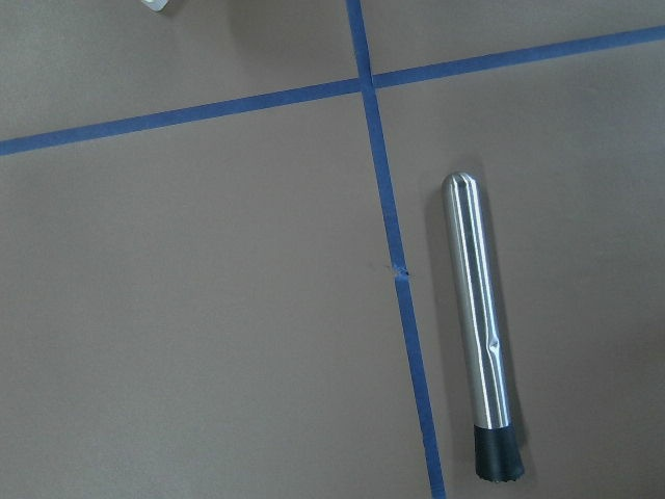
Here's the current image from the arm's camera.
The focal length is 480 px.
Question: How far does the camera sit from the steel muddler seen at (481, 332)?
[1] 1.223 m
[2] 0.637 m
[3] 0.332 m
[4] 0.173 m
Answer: 3

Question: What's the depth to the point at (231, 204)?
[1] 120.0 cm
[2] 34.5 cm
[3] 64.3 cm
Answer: 2

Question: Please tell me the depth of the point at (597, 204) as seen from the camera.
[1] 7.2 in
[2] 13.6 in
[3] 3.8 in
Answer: 2

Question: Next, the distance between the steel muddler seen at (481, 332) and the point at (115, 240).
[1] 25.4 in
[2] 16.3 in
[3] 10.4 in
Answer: 3

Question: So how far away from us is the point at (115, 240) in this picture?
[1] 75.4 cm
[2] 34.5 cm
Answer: 2

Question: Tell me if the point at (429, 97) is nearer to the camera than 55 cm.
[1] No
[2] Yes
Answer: 2

